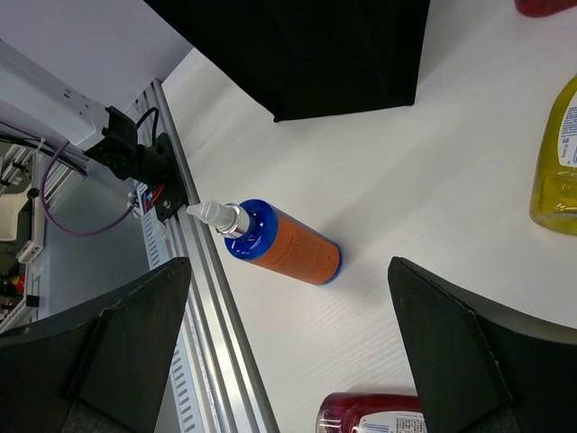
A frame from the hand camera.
- What is the current distance between the fingertips and the yellow bottle near <559, 162> in mm? Roughly is fine.
- 249 mm
- What is the current distance between the fingertips and the upright orange bottle near <284, 246> in mm? Roughly is fine.
- 160 mm
